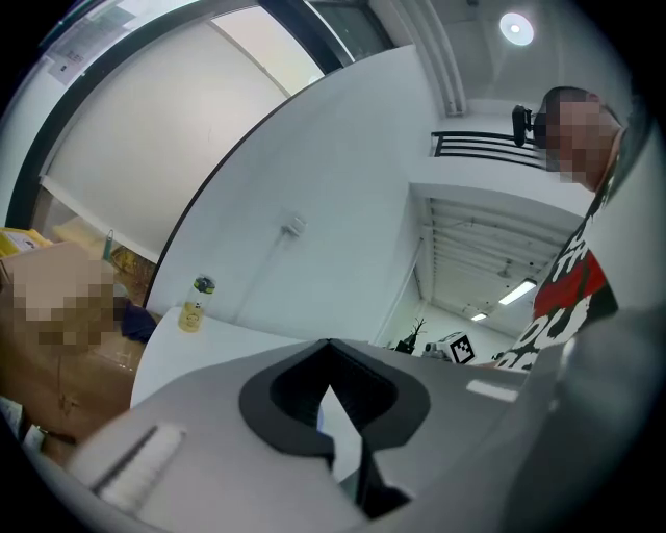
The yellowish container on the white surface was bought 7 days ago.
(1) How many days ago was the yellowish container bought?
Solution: It was bought 7 days ago.
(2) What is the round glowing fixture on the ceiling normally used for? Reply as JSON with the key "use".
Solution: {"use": "lighting the room"}
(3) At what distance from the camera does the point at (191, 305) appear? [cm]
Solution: Along the camera's viewing axis, the point at (191, 305) is 34.6 centimeters out.
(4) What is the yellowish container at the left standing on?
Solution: It is standing on a white table.
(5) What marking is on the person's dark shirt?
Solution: The shirt has large white lettering on it, along with a red patch.
